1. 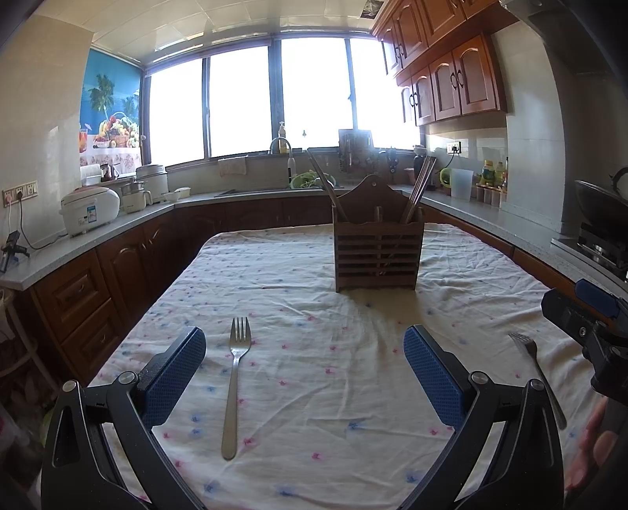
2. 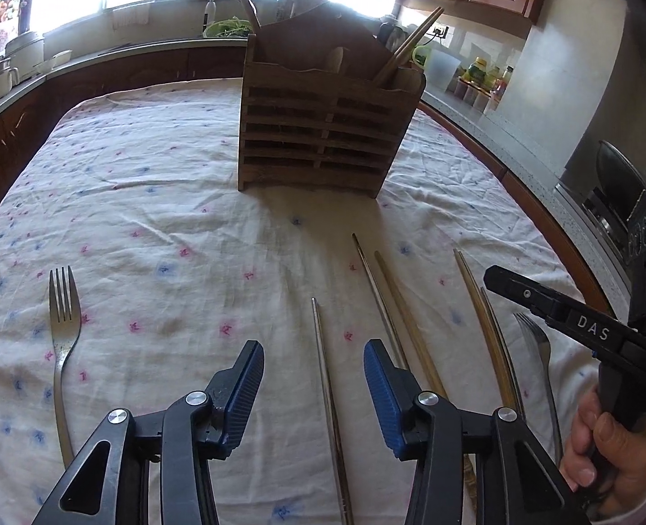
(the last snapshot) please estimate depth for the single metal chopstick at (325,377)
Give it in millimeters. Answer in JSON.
{"value_mm": 148}

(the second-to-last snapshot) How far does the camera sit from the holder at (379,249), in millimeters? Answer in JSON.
{"value_mm": 365}

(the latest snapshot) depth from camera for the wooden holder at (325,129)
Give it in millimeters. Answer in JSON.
{"value_mm": 212}

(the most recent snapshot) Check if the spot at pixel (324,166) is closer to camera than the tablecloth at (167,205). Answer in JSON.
{"value": false}

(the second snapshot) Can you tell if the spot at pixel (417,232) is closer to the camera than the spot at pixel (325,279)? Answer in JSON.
{"value": false}

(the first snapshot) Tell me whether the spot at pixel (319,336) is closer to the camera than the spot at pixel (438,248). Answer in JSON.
{"value": true}

